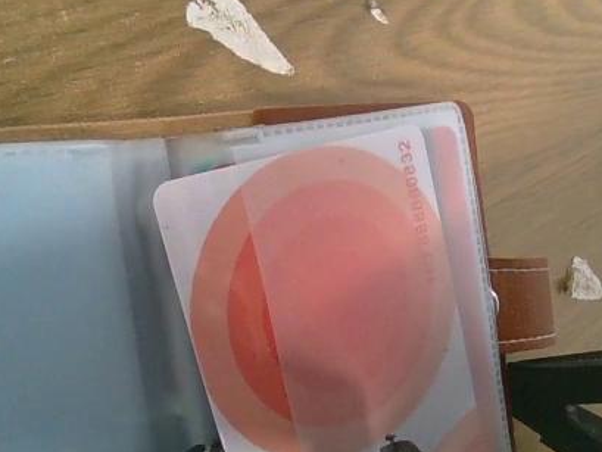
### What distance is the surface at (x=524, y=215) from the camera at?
Around 0.152 meters.

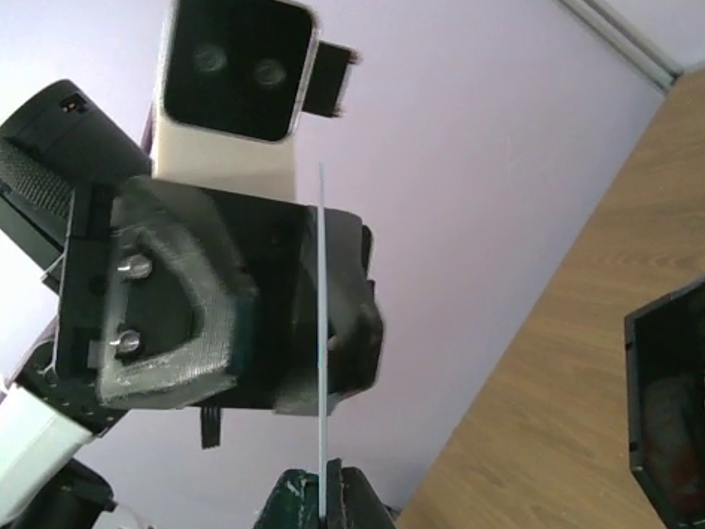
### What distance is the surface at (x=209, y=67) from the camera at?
Around 0.175 meters.

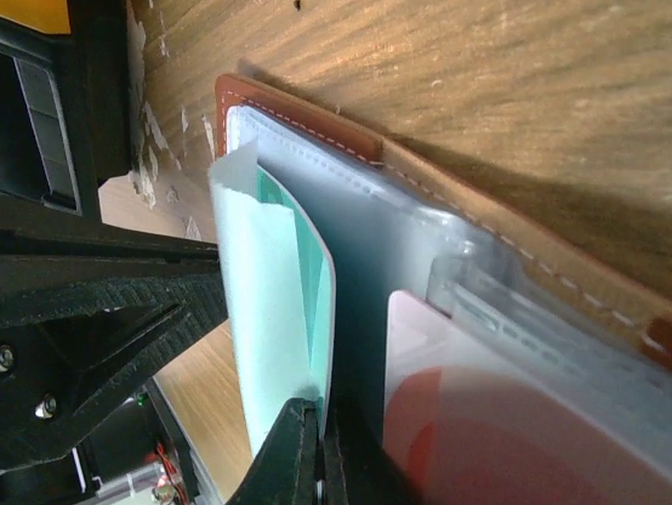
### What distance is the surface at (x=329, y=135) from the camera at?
Around 0.083 meters.

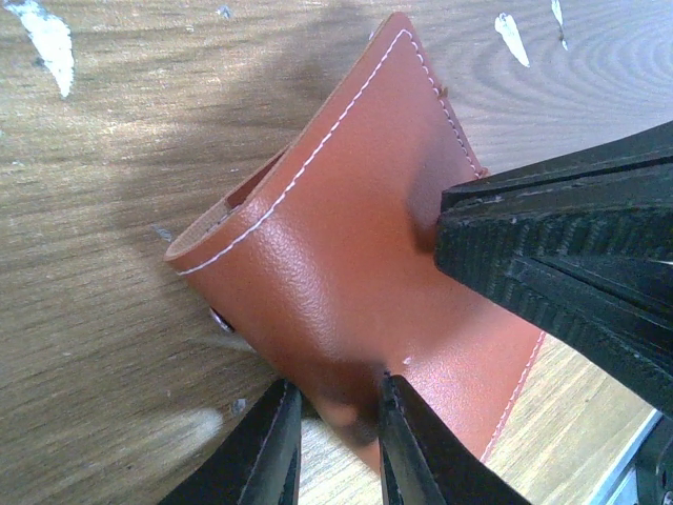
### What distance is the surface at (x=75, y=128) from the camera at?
Around 0.070 meters.

